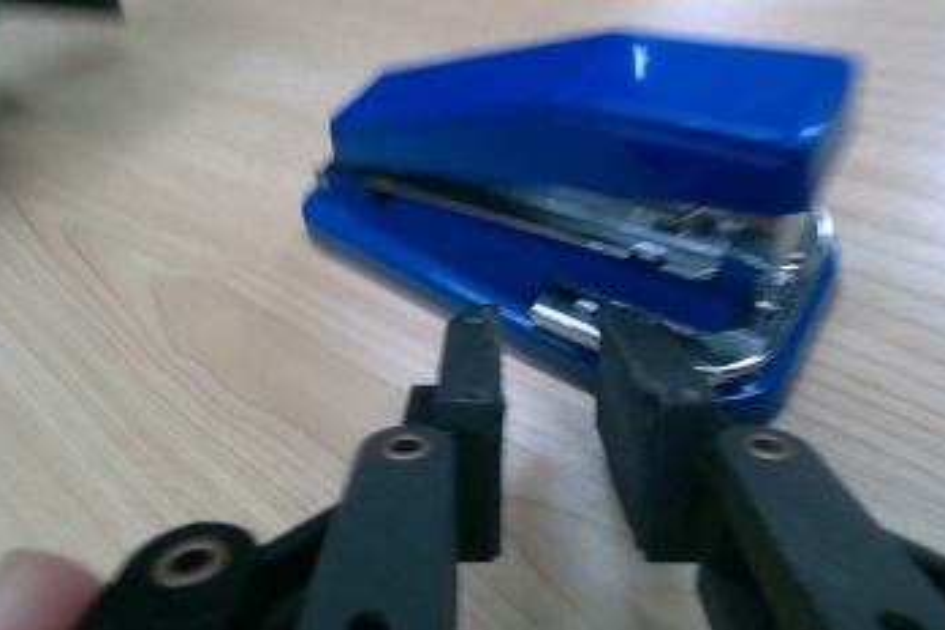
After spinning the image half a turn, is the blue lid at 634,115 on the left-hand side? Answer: Yes.
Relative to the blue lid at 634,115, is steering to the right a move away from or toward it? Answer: Toward.
